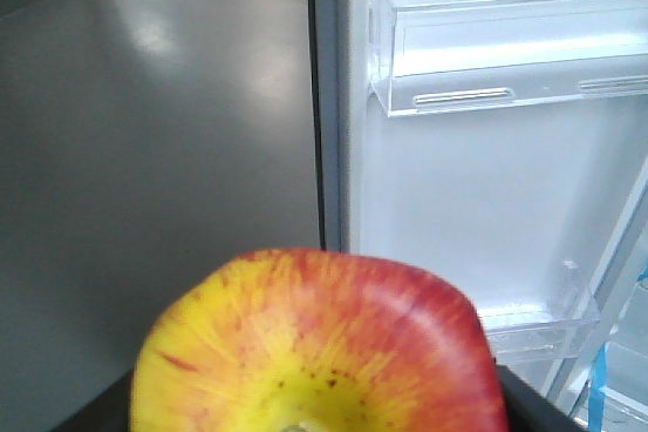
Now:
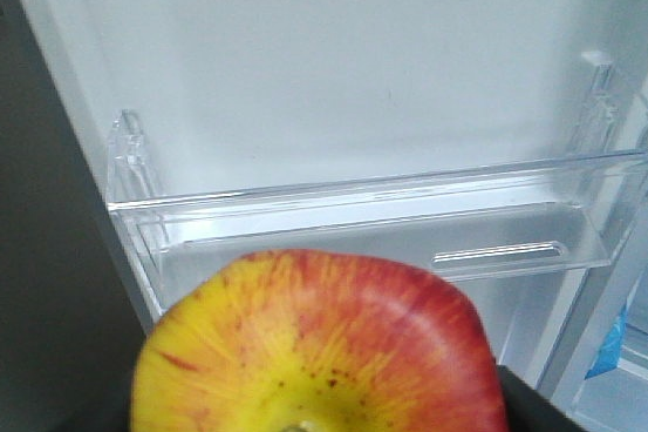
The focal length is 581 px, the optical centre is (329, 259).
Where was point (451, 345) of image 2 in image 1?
moved
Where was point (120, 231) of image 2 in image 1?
[355, 60]
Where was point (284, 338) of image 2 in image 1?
moved
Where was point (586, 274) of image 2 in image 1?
out of view
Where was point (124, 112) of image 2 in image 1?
out of view
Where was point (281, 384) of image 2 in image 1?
moved
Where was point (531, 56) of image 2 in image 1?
out of view
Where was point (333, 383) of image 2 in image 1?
moved
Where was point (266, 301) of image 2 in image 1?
moved
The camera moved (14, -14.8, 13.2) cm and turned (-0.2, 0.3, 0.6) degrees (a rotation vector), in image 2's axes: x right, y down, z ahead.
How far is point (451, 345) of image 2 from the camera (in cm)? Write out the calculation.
Match in image 1: it moved, so can't triangulate
Estimated depth: about 9.3 cm
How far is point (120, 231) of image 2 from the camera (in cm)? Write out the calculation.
Match in image 1: (355, 60)
Lens distortion: small
Without the rotation = (355, 60) rotated by (0.2, -0.3, -0.6) degrees = (350, 58)
Shift in x = 350 - 120 = 230 px
Pixels from centre = 350 - 329 = 21 px
Depth = (focal length * move right - pixels from centre * move ahead) / shift = (581 * 14 - 21 * 13.2) / 230 = (8134 - 277.2) / 230 = 7856.8 / 230 = 34.2 cm
